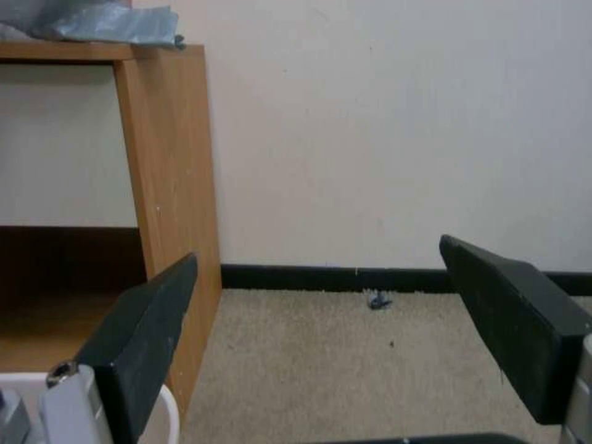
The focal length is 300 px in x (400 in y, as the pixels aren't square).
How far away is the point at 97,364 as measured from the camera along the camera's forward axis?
0.072 metres

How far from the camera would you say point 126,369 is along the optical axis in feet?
0.252

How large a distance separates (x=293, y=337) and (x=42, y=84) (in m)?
0.533

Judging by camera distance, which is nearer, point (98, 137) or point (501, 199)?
point (98, 137)

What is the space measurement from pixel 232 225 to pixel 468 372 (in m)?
0.577

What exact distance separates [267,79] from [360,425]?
0.534 m

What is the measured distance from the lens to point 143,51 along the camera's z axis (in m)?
0.373

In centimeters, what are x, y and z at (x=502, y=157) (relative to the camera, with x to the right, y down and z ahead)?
(47.1, -11.4, 68.4)

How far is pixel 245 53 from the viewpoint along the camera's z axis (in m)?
0.619

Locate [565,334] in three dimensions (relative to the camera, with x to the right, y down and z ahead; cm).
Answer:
(6.3, 1.9, 7.0)

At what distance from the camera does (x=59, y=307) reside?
60.1 cm

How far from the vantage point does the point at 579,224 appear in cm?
73.7

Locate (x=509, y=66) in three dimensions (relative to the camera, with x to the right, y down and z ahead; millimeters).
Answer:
(441, -246, 619)

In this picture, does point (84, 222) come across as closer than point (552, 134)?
Yes

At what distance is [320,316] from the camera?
72.4 centimetres

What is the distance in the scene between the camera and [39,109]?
13.52 inches

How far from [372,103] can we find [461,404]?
478 millimetres

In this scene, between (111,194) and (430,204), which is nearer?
(111,194)

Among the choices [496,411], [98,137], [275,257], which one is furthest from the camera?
[275,257]

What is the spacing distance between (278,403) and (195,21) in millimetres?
579

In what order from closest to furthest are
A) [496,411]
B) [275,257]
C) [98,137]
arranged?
1. [98,137]
2. [496,411]
3. [275,257]

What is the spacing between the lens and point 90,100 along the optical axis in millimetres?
341

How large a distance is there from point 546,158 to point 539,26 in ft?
0.732
